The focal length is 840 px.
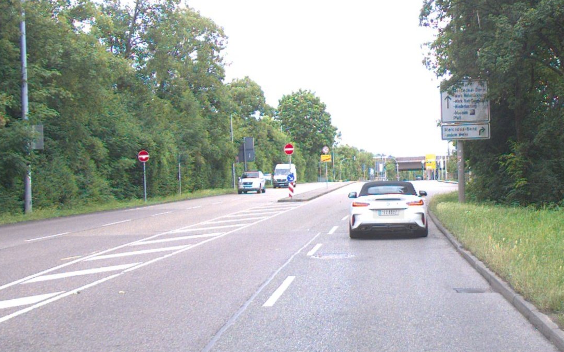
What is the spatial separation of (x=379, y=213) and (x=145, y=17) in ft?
139

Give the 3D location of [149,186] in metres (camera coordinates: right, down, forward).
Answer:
(-7.89, 0.57, 51.60)

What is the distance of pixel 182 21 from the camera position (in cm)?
5606

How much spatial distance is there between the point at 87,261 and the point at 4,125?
18.1 m

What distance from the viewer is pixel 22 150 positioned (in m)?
31.8

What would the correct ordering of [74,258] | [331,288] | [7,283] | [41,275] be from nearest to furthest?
[331,288]
[7,283]
[41,275]
[74,258]

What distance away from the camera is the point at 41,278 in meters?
13.4

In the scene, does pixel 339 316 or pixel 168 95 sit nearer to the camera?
pixel 339 316

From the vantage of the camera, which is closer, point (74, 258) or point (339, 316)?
point (339, 316)

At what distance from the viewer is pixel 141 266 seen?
48.6 feet

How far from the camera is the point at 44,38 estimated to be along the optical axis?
35.7 metres

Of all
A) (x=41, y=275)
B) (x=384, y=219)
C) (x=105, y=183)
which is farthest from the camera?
(x=105, y=183)

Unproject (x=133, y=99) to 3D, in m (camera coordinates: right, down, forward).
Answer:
(-9.45, -4.70, 55.13)

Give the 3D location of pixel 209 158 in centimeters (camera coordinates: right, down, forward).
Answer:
(-582, -134, 6926)

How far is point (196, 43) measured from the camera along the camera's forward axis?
67987mm

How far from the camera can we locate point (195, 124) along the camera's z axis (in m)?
67.0

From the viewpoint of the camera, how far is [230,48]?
66.5 meters

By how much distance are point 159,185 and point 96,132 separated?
788 cm

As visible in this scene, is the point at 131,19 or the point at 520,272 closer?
the point at 520,272

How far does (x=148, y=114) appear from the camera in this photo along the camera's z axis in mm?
57618

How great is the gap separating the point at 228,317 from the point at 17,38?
25918mm

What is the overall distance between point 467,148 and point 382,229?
19.8 meters

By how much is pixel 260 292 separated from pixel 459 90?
22.7 metres
